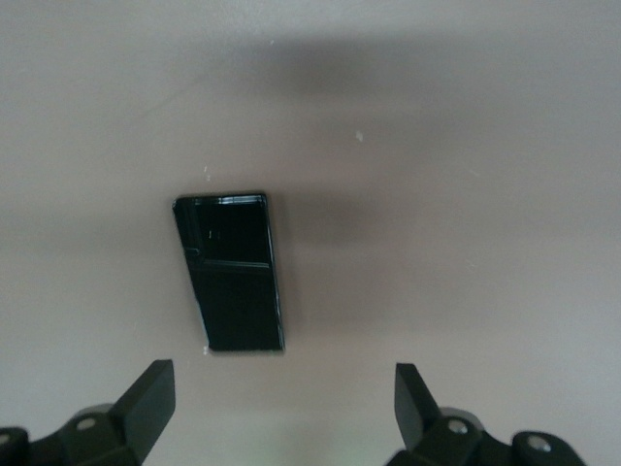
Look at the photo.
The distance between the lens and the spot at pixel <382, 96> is 245mm.
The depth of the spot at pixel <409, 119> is 253mm.
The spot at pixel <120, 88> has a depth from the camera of 242mm.
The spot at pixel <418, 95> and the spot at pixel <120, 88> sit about 194mm from each other.
